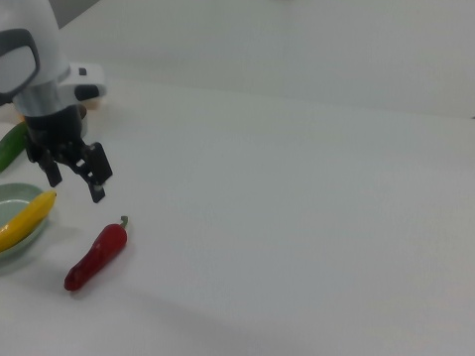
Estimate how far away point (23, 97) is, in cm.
79.5
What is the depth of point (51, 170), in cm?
94.2
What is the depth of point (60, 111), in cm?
83.4
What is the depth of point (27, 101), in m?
0.797
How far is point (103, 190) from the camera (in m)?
0.902
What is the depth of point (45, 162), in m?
0.909
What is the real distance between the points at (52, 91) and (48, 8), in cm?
10.9
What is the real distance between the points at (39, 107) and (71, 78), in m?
0.058
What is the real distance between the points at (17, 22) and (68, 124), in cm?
17.2
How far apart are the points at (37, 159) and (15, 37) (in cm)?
27.6
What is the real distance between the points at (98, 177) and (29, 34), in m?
0.232
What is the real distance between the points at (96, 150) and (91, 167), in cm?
2.5
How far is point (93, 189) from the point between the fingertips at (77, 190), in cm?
5.5
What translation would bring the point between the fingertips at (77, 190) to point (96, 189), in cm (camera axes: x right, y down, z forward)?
3.7, -0.7, -4.7
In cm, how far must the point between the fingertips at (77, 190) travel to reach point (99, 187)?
6.2
